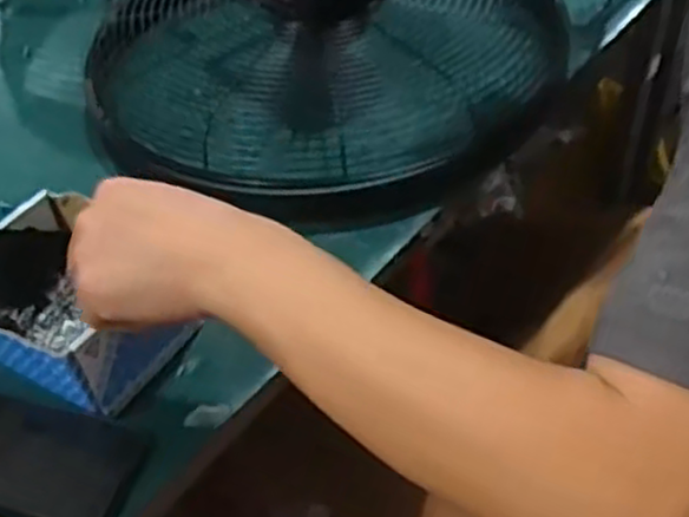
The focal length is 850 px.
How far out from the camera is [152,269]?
441mm

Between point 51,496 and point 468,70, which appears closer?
point 51,496

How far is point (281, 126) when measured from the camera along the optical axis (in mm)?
778

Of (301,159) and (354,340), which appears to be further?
(301,159)

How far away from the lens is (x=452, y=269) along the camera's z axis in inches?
64.31

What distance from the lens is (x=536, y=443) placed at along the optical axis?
0.37 m

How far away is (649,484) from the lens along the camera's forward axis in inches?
13.88

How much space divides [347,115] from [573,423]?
502 mm

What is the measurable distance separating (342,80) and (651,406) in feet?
1.68

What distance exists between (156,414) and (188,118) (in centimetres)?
34.9

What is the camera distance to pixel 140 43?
2.837ft

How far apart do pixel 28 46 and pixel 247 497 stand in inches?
28.29

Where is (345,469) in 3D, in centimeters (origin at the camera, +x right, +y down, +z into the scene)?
(0.1, 34.4, 136.3)

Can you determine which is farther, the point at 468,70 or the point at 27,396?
the point at 468,70

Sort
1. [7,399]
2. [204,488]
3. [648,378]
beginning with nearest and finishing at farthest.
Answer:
1. [648,378]
2. [7,399]
3. [204,488]

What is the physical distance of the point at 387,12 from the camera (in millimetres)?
790

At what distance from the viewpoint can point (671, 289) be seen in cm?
36.9

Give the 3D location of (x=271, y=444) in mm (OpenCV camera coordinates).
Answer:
(-112, 288, 1298)

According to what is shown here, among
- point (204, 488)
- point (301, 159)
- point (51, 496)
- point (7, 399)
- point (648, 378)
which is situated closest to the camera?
point (648, 378)

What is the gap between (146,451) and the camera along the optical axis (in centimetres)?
53.0

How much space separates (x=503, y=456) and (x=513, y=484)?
13 mm

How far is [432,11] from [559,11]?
0.12 m

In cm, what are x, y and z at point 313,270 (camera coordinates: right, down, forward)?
(-1.5, 0.6, 40.4)
